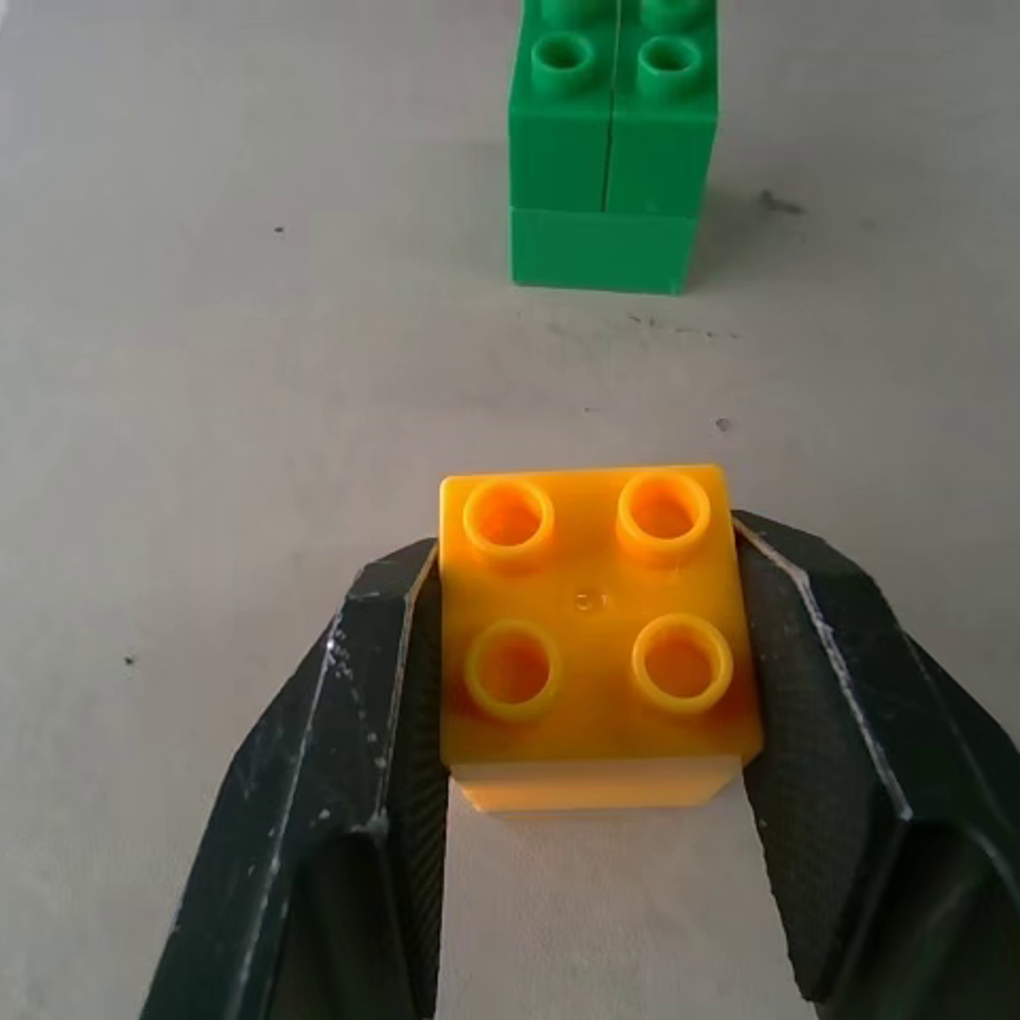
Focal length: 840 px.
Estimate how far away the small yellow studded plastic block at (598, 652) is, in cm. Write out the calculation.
Physical span ~ 3.8 cm
Endpoints: (593, 471), (604, 808)
Span in the image = sqrt((604 - 593)**2 + (808 - 471)**2) = 337 px
Distance = focal length * physical span / span in the image = 840 * 3.8 / 337 = 9.5 cm
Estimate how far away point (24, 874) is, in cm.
11.0
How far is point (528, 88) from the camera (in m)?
0.123
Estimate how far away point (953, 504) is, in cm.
12.3
